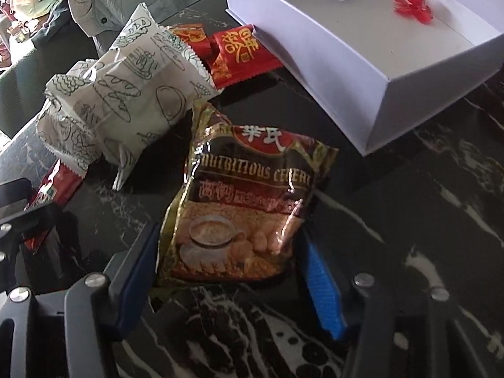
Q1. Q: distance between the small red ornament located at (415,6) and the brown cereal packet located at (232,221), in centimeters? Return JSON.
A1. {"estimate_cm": 30.7}

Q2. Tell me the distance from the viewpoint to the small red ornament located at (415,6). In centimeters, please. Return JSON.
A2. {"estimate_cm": 22.2}

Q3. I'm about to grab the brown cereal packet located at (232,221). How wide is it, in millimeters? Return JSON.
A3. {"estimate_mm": 51}

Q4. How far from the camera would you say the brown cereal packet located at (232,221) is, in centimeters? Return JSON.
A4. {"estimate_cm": 11.0}

